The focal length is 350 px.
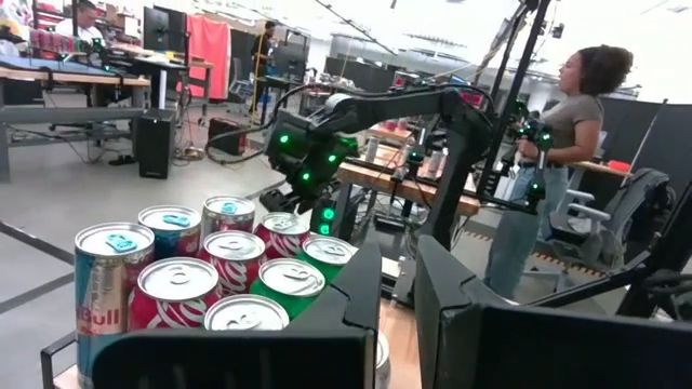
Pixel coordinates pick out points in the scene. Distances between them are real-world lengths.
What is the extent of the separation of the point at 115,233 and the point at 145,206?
285.0cm

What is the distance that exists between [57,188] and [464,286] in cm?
349.2

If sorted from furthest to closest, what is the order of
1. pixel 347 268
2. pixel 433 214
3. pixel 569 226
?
pixel 569 226
pixel 433 214
pixel 347 268

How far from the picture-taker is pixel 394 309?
2.391 ft

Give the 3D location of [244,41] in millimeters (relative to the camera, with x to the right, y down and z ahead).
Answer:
(-1616, -2439, 5454)

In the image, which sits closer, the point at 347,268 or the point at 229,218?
the point at 347,268

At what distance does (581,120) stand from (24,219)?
3294 mm

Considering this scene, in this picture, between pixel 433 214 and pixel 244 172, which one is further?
pixel 244 172

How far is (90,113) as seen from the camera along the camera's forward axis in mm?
3140

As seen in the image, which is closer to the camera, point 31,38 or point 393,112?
point 393,112

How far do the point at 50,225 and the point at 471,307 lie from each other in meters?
2.91

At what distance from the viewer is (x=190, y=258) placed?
0.903ft

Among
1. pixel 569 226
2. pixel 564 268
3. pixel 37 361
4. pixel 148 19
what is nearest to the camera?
pixel 37 361

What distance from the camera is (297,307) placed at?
27.0 centimetres

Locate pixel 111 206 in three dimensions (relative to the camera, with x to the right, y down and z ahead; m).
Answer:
(-1.787, 0.072, 2.627)

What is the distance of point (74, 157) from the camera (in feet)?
10.97

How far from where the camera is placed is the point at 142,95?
3.56m

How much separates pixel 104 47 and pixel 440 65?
13.669 ft

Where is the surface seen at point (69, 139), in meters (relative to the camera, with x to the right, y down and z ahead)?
(-2.563, -0.529, 3.190)

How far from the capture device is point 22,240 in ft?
6.65

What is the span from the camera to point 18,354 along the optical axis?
4.514 ft

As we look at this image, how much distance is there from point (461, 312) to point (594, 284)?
724mm

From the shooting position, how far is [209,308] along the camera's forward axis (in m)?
0.25
